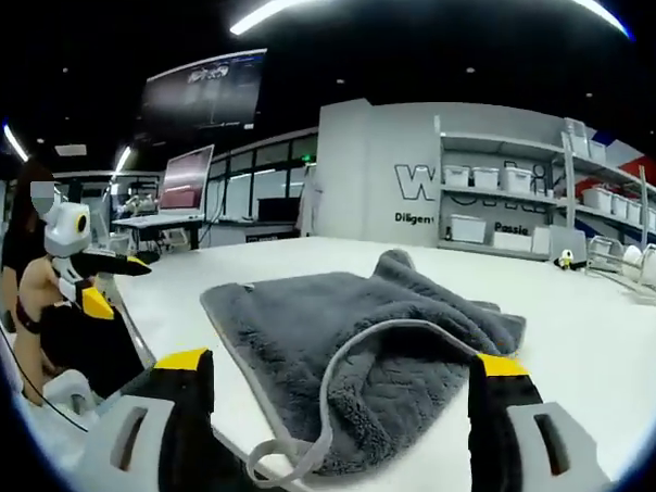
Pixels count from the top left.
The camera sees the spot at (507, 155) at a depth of 1988 millimetres.
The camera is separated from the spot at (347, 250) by 920 millimetres.
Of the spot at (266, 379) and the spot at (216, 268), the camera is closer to the spot at (266, 379).
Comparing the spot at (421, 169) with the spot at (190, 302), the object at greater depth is the spot at (421, 169).
